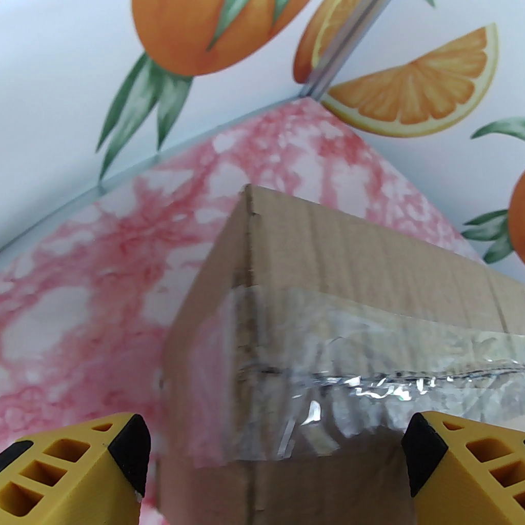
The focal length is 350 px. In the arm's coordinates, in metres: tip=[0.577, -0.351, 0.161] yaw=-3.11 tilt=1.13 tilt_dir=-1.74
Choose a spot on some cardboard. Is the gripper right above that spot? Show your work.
Cardboard: at (279, 241)
Where the gripper would land: (176, 449)
Error right in the picture ≈ 0.003 m
Error up in the picture ≈ 0.058 m
Picture right, in the arm's axes = (cos(yaw), sin(yaw)) = (cos(-3.11), sin(-3.11)) = (-1.000, -0.032)
Picture up, in the arm's axes = (-sin(yaw), cos(yaw)) = (0.032, -1.000)
Move = error right * picture right + error up * picture up = 0.003 * (-1.000, -0.032) + 0.058 * (0.032, -1.000) = (-0.001, -0.058) m
Target = tip + move = (0.577, -0.351) + (-0.001, -0.058) = (0.576, -0.409) m
Length of the move = sqrt((-0.001)^2 + (-0.058)^2) = 0.058 m
Lined up (within 0.02 m)? 0.058 >= 0.02, so no
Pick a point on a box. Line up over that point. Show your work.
Box: at (322, 325)
Where the gripper would land: (176, 449)
Error right in the picture ≈ 0.016 m
Error up in the picture ≈ 0.029 m
Picture right, in the arm's axes = (cos(yaw), sin(yaw)) = (cos(-3.11), sin(-3.11)) = (-1.000, -0.032)
Picture up, in the arm's axes = (-sin(yaw), cos(yaw)) = (0.032, -1.000)
Move = error right * picture right + error up * picture up = 0.016 * (-1.000, -0.032) + 0.029 * (0.032, -1.000) = (-0.015, -0.030) m
Target = tip + move = (0.577, -0.351) + (-0.015, -0.030) = (0.562, -0.381) m
Length of the move = sqrt((-0.015)^2 + (-0.030)^2) = 0.034 m
Lined up to begin with (within 0.02 m)? 0.034 >= 0.02, so no
